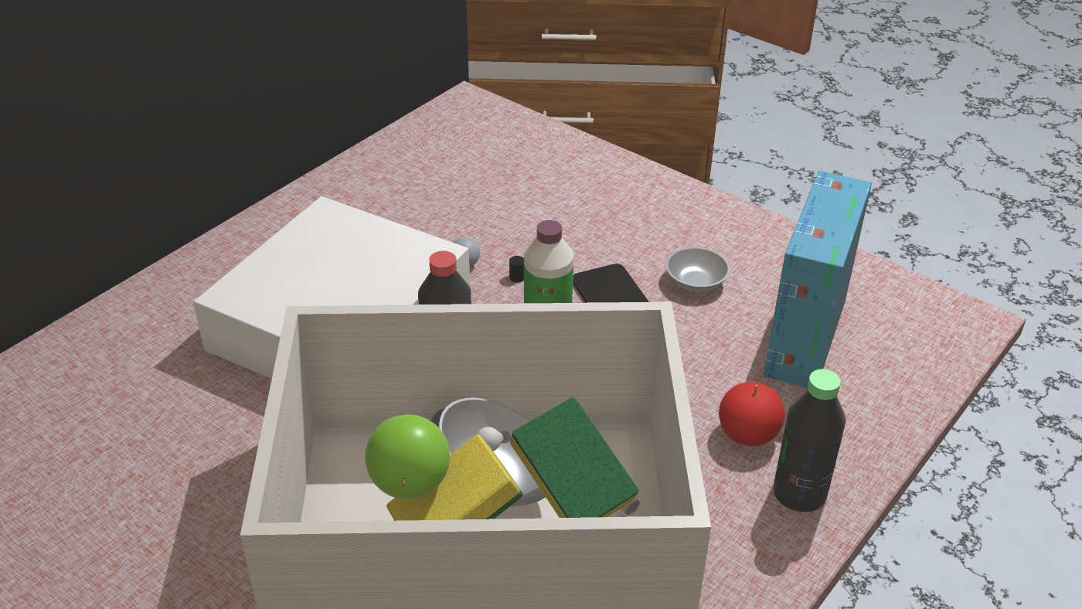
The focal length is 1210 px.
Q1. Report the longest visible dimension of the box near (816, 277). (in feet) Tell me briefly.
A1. Approximately 0.8 feet.

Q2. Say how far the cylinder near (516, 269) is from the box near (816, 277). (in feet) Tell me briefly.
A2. They're about 1.3 feet apart.

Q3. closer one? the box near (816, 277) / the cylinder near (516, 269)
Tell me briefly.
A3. The box, by the look of it.

